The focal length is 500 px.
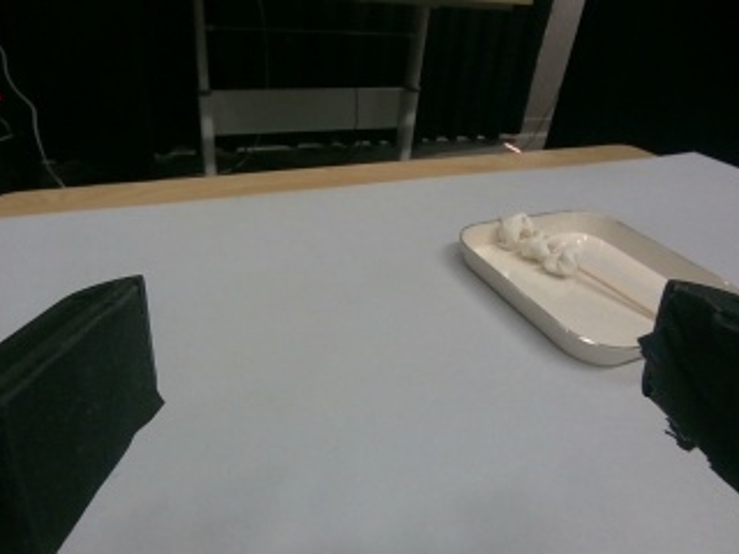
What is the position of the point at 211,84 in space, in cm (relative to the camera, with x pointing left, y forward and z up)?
(53.7, 167.5, 65.3)

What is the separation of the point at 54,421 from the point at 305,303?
247 mm

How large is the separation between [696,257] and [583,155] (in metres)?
0.29

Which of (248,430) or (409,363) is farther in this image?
(409,363)

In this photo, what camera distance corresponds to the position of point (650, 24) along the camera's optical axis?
3.590 ft

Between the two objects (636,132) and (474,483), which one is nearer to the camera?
(474,483)

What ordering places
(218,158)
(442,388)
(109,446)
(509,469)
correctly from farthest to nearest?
(218,158) → (442,388) → (509,469) → (109,446)

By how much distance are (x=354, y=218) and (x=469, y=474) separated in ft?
0.80

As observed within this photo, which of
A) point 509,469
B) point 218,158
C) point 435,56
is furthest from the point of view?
point 435,56

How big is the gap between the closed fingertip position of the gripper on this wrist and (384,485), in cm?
12.9

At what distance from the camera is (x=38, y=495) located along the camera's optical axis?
0.195 feet

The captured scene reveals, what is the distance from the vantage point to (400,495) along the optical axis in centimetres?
20.5

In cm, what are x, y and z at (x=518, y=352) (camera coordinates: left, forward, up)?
(-8.5, 29.1, -4.3)

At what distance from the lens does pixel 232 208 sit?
16.04 inches

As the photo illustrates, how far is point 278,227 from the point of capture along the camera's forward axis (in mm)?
387

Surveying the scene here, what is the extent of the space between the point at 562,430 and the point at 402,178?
36.0 centimetres

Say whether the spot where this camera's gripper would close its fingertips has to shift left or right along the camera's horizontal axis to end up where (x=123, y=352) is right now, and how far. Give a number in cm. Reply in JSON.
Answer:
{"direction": "left", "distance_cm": 4.5}

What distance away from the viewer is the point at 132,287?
8.3 cm

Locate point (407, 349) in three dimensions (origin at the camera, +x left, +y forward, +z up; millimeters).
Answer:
(-21, 283, -41)

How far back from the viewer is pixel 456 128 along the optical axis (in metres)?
2.53

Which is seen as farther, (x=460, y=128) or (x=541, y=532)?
(x=460, y=128)

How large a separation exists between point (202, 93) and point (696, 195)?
144.5 centimetres

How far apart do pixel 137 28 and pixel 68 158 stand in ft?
1.68

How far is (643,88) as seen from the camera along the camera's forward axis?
3.698ft

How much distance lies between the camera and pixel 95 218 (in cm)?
37.2

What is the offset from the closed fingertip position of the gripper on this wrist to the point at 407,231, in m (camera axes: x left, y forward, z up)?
(-0.024, 0.292, 0.038)

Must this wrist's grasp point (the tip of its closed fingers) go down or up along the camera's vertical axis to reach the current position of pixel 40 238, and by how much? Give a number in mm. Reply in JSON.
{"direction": "up", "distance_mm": 29}
